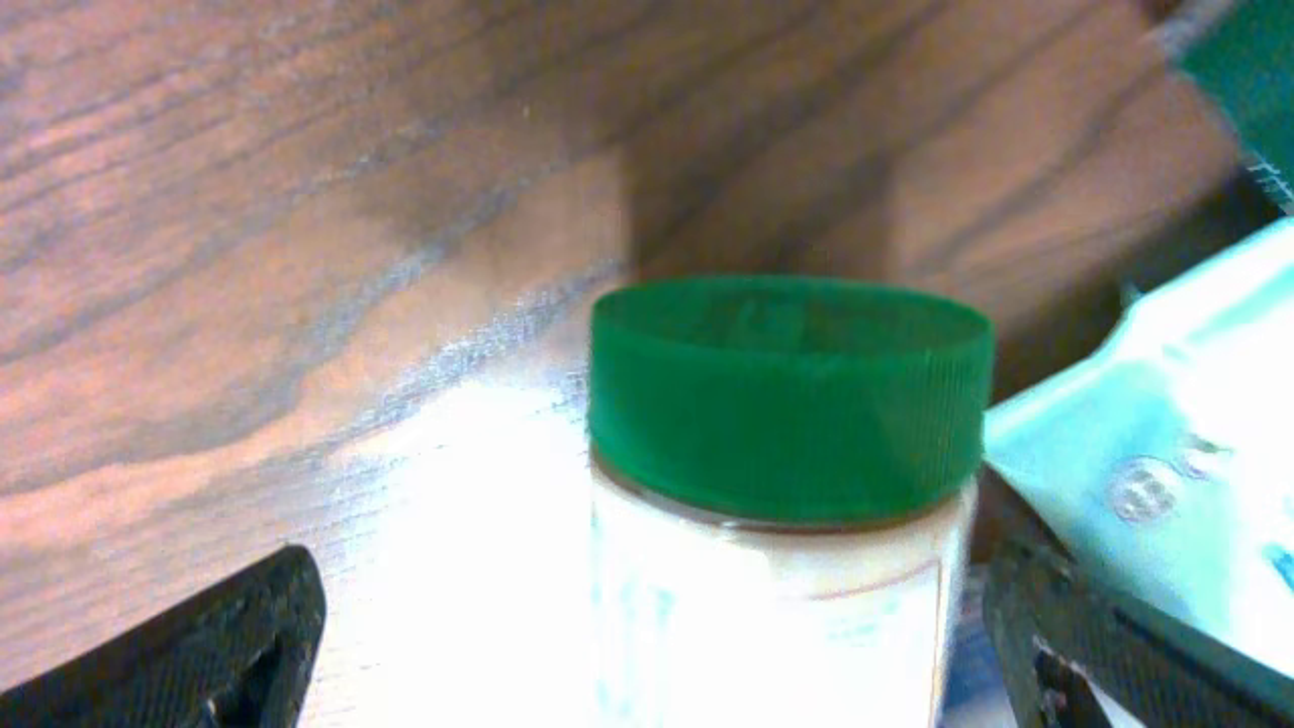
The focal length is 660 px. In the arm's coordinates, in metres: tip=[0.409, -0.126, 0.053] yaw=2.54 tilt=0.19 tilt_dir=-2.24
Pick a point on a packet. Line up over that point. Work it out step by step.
Packet: at (1143, 445)
Going straight down, the gripper lands at: (638, 446)
Gap right in the picture ≈ 0.106 m
Gap up in the picture ≈ 0.008 m
Picture right, in the arm's axes = (cos(yaw), sin(yaw)) = (cos(2.54), sin(2.54)) = (-0.824, 0.566)
Picture up, in the arm's axes = (-sin(yaw), cos(yaw)) = (-0.566, -0.824)
Move = gap right × picture right + gap up × picture up = 0.106 × (-0.824, 0.566) + 0.008 × (-0.566, -0.824) = (-0.092, 0.053) m
Target = tip + move = (0.409, -0.126) + (-0.092, 0.053) = (0.317, -0.073) m
Length of the move = √((-0.092)² + 0.053²) = 0.106 m
Lined up to begin with (within 0.02 m)? 0.106 ≥ 0.02, so no
